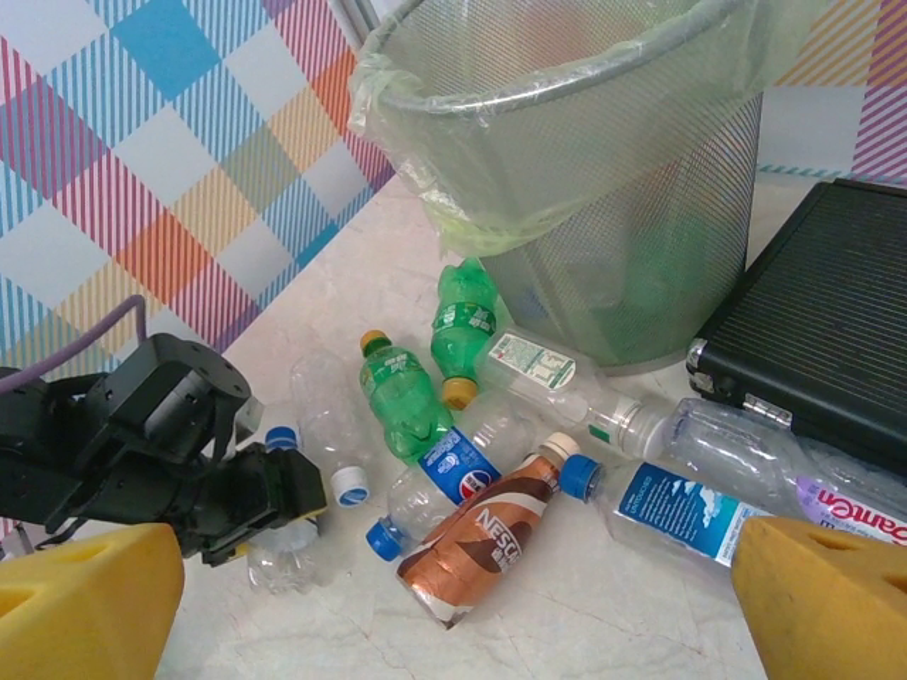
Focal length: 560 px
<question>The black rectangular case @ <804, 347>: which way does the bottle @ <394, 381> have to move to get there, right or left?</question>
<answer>Right.</answer>
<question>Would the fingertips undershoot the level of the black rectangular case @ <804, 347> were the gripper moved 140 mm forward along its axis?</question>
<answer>Yes.</answer>
